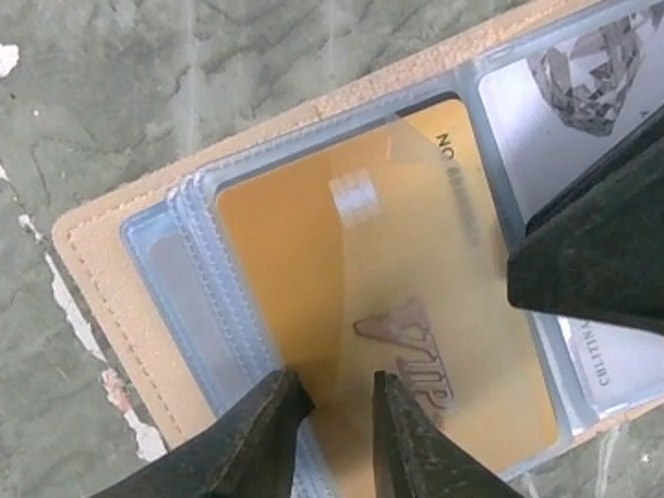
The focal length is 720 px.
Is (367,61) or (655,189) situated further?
(367,61)

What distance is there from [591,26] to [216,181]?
0.292ft

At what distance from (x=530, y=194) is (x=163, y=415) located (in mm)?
96

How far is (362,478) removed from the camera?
16.1cm

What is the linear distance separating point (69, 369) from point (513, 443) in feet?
0.33

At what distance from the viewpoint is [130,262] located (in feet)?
0.50

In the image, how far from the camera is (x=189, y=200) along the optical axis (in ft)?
0.49

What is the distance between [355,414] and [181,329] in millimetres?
42

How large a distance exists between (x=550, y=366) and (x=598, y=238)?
0.156ft

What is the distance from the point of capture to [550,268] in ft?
0.45

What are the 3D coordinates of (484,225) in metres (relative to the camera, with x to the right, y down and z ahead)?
(0.033, -0.005, 0.155)

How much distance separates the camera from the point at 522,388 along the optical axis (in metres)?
0.16

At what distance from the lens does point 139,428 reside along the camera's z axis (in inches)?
6.21

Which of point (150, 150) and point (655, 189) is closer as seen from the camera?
point (655, 189)

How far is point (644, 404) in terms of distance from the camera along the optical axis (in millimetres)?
181

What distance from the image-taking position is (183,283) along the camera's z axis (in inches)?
5.99

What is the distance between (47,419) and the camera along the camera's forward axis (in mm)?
154

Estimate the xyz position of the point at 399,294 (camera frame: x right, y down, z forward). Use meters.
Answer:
(0.014, 0.010, 0.153)

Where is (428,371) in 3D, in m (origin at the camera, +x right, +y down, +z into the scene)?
(0.021, 0.027, 0.157)

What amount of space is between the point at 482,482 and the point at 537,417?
0.09 m
